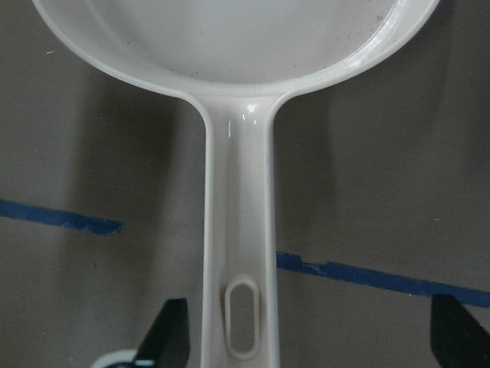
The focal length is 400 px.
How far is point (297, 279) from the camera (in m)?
0.25
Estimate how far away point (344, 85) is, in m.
0.24
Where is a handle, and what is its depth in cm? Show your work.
Pixel: (239, 278)
Edge pixels: (205, 232), (273, 232)
Apparent size = 273 - 205 = 68 px
True size ~ 2.8 cm
Distance = focal length * true size / apparent size = 400 * 2.8 / 68 = 16.5 cm
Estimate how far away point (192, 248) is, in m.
0.25
